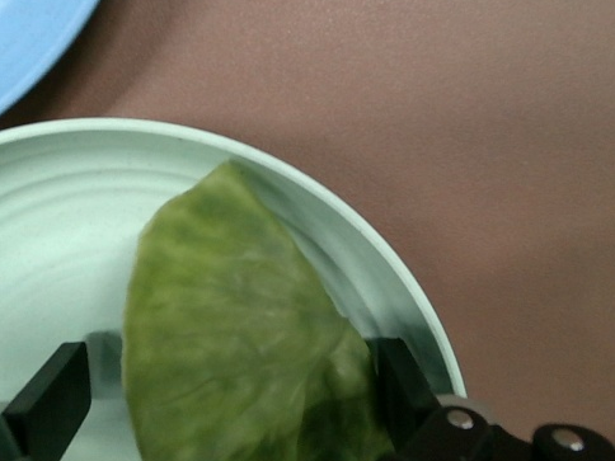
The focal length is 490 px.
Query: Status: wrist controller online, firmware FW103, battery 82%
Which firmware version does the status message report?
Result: The status message reports firmware version FW103.
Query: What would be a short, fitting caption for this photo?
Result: Gripper around a green leaf
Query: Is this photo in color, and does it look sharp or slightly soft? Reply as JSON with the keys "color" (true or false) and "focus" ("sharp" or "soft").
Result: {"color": true, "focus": "soft"}
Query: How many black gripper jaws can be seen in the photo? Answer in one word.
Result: Two
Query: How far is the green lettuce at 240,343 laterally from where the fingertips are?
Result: 0.4 cm right
